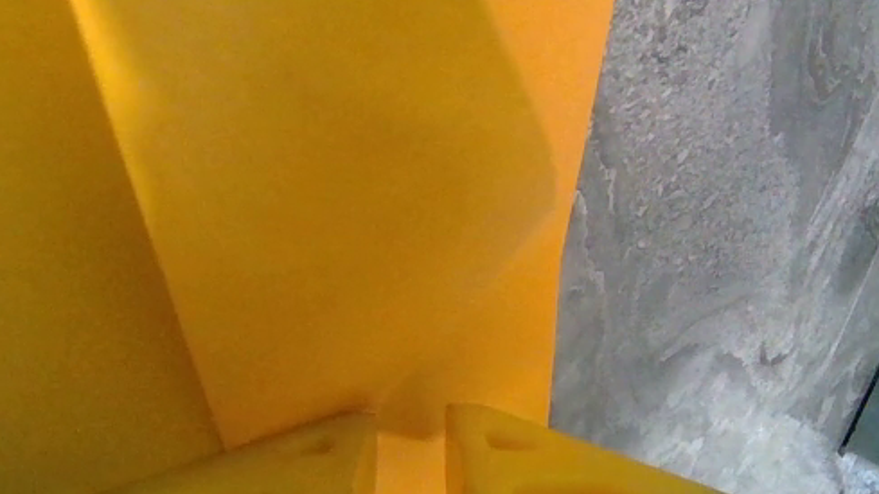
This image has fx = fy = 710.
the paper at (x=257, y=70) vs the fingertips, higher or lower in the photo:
higher
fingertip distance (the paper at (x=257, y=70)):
5.6 cm
